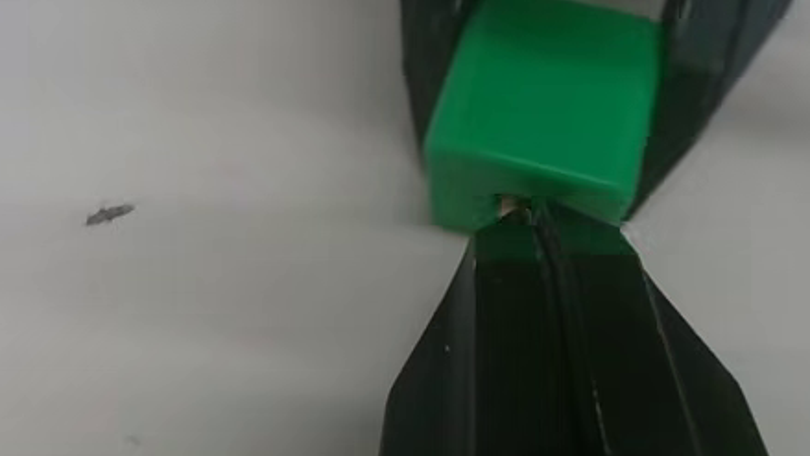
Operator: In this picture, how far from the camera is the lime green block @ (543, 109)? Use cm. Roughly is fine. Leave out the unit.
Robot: 10
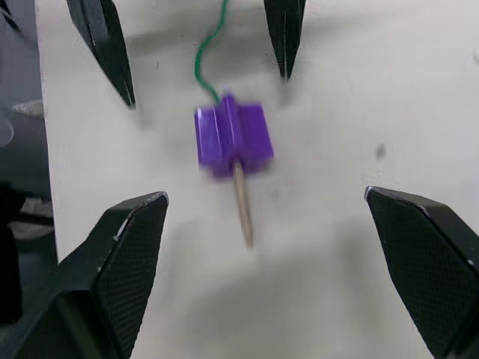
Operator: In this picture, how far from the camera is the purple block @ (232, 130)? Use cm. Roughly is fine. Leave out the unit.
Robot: 13
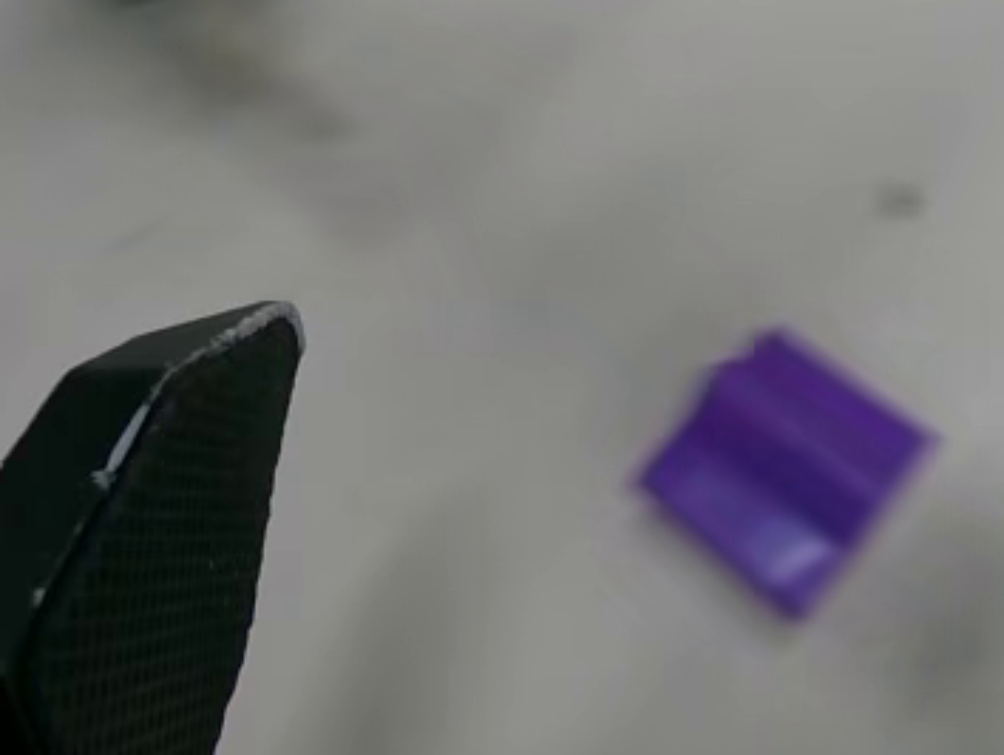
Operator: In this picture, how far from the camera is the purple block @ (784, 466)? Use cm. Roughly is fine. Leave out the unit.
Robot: 16
